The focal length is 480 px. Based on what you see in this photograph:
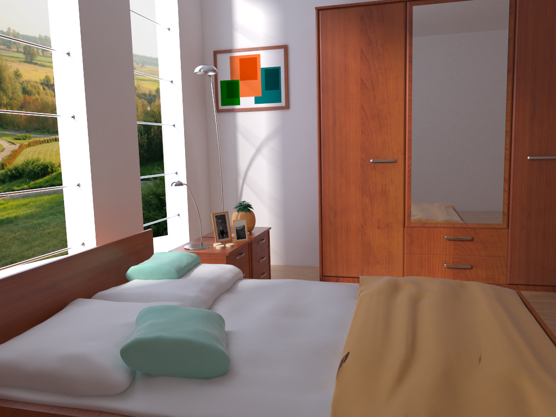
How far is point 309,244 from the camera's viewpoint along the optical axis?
4.11 m

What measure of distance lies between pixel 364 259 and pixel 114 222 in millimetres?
1771

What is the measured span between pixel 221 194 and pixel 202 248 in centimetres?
145

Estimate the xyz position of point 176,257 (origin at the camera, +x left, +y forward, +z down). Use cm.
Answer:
(52, 249, 25)

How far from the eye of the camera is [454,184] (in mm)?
3312

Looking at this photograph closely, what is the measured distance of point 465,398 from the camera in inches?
51.8

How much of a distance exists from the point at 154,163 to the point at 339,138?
3.04 m

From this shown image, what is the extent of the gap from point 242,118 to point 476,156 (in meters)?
1.91

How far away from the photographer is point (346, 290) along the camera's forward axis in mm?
2341

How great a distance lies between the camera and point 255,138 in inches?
162

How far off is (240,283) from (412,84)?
72.9 inches

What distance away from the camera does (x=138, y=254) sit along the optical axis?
2.68 meters

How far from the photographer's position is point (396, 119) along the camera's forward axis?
336 cm

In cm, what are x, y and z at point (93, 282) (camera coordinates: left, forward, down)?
(88, 229, 35)

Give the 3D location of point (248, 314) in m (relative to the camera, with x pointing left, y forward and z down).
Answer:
(0.13, 2.09, 0.46)

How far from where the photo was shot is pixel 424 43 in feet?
10.7

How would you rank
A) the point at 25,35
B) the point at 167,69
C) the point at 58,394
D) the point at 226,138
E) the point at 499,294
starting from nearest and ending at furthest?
the point at 58,394 < the point at 499,294 < the point at 167,69 < the point at 226,138 < the point at 25,35

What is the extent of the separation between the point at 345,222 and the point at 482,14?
65.0 inches

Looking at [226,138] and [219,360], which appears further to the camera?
[226,138]

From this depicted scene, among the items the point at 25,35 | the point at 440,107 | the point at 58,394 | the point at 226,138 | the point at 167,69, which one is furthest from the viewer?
the point at 25,35

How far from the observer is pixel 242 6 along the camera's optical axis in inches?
158

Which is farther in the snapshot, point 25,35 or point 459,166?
point 25,35

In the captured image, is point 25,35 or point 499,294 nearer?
point 499,294
